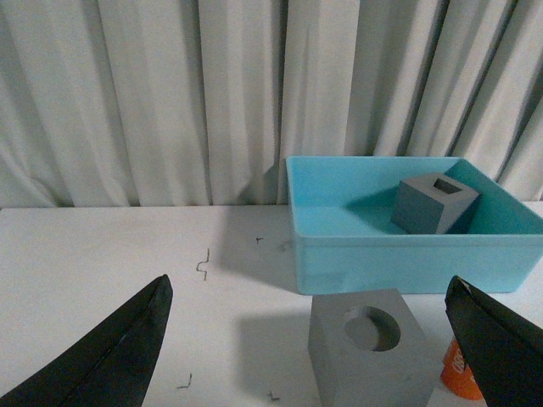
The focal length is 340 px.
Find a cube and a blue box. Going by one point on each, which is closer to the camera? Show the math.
Cube: pixel (372, 360), depth ≈ 27.4 cm
Blue box: pixel (349, 248), depth ≈ 39.2 cm
Depths: 27.4 < 39.2
Answer: cube
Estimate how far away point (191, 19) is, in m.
0.462
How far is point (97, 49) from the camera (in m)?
0.484
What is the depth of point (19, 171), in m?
0.573
